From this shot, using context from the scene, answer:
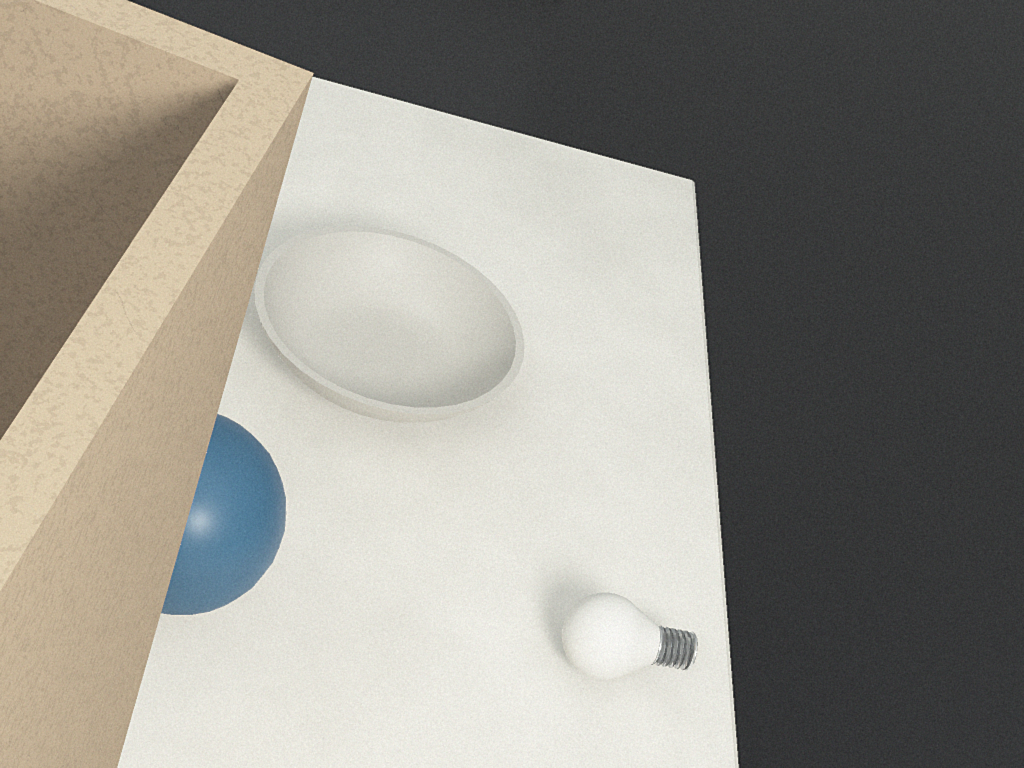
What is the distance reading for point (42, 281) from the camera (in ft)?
1.309

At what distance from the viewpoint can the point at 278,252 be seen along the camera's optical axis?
646 mm

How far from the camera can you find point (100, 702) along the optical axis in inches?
16.40

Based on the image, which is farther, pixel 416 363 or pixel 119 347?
pixel 416 363

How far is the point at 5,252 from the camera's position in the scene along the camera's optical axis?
39.6 cm

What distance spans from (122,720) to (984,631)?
54.36 inches

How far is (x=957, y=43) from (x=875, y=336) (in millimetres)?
704

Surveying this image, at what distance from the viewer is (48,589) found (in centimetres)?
29.6

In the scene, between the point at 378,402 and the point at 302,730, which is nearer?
the point at 302,730

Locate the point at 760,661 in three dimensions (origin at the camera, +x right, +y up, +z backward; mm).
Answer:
(206, -230, -1638)

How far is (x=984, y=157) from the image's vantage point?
2377 millimetres

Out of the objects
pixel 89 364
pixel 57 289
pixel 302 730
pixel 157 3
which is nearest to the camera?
pixel 89 364

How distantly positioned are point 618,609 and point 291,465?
11.3 centimetres

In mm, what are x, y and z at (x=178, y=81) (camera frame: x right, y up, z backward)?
(-61, 56, -363)

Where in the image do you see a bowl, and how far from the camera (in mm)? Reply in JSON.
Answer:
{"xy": [388, 324], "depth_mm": 665}

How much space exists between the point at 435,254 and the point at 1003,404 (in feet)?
4.730

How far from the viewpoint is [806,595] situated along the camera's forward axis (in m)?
1.714

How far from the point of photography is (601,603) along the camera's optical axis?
570mm
